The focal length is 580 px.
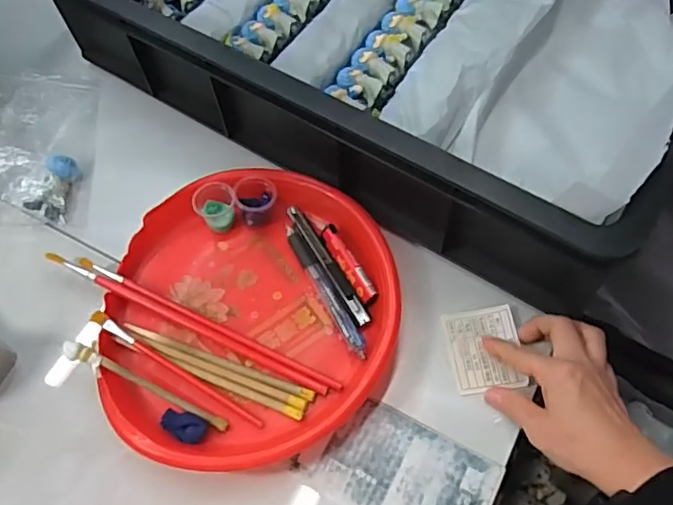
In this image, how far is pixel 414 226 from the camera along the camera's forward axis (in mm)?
510

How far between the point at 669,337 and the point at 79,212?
2.422ft

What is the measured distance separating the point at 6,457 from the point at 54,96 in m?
0.369

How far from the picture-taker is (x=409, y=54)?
58.8 centimetres

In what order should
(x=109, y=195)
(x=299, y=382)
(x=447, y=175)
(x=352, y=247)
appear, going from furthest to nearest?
1. (x=109, y=195)
2. (x=352, y=247)
3. (x=299, y=382)
4. (x=447, y=175)

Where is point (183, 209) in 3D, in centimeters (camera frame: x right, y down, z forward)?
(-13.9, -3.9, 52.3)

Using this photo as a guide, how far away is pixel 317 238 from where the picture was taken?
510mm

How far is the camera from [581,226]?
37.5cm

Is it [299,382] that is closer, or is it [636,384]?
[299,382]

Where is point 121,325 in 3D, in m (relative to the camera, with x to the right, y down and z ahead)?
(-0.177, 0.060, 0.475)

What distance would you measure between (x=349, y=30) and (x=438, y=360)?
346 mm

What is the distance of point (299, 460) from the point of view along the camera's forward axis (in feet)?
1.415

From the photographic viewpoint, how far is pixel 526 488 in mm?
608

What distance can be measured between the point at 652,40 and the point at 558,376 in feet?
1.365

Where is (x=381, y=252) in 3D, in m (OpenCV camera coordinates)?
(0.037, 0.000, 0.480)

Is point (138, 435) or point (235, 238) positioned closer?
point (138, 435)

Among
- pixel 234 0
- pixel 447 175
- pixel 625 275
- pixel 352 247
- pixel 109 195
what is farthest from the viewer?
pixel 625 275

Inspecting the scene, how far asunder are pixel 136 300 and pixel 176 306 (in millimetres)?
35

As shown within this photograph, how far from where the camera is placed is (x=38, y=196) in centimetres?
53.5

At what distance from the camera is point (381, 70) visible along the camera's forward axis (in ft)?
1.887

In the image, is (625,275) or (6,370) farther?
(625,275)

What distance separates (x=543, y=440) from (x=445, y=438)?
73mm

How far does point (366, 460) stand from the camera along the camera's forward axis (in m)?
0.430
